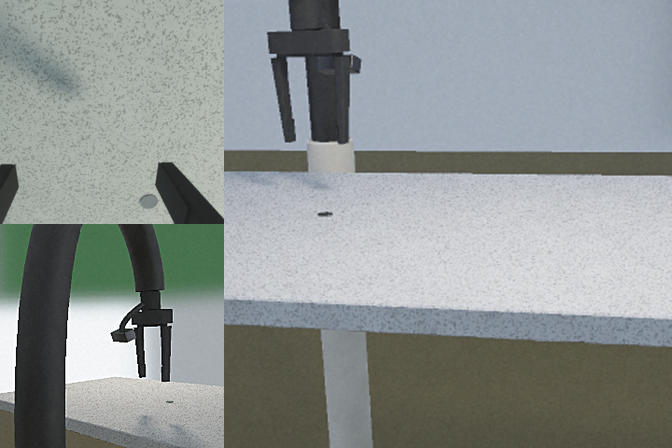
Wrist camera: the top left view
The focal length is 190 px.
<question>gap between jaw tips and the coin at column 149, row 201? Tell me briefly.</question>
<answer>Looks like 149 mm.</answer>
